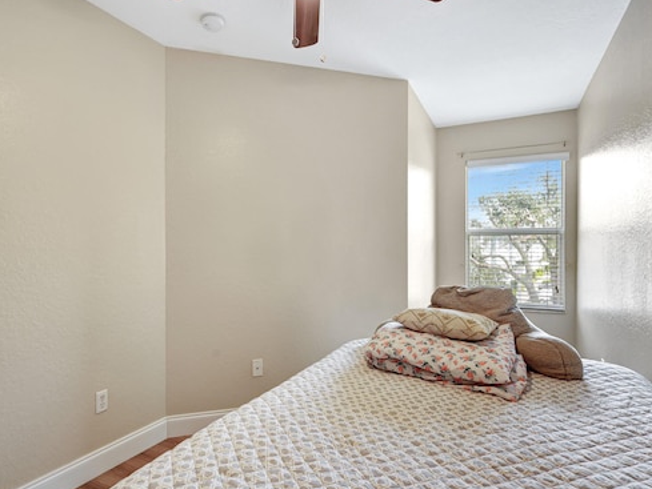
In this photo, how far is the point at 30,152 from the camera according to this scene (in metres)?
1.63

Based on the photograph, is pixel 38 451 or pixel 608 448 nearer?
pixel 608 448

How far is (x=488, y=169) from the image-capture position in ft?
13.1

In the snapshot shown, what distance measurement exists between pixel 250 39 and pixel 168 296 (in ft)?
5.33

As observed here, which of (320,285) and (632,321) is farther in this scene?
(320,285)

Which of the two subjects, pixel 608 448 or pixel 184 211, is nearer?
pixel 608 448

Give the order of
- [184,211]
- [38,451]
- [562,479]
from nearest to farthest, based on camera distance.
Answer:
[562,479] < [38,451] < [184,211]

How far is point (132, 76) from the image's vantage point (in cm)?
213

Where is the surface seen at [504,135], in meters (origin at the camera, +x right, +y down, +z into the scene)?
(1.69, -1.04, 3.93)

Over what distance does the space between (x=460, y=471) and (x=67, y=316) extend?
1785 millimetres

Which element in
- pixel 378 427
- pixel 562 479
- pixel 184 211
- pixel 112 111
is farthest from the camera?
pixel 184 211

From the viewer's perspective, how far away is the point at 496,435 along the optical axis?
115cm

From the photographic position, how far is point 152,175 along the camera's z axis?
225cm

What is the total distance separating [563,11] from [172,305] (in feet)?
8.90

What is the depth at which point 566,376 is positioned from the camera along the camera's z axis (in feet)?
5.42

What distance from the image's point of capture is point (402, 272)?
295 cm

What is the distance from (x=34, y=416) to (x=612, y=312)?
3.07 meters

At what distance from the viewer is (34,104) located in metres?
1.64

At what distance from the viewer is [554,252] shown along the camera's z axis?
3.81 meters

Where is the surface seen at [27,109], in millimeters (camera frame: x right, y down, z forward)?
(-1320, -594, 1618)

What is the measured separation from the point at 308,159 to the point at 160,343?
153 cm

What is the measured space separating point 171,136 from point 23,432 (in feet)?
5.63

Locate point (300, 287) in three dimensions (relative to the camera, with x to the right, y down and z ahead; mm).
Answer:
(-184, 292, 2653)
